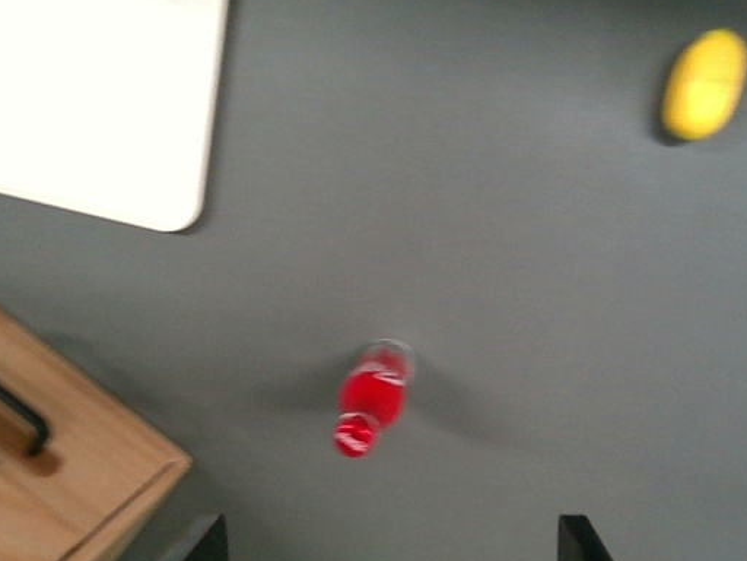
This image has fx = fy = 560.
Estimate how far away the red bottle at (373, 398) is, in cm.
46.4
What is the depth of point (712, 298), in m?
0.548
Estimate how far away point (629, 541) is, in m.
0.618
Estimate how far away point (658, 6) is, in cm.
48.8
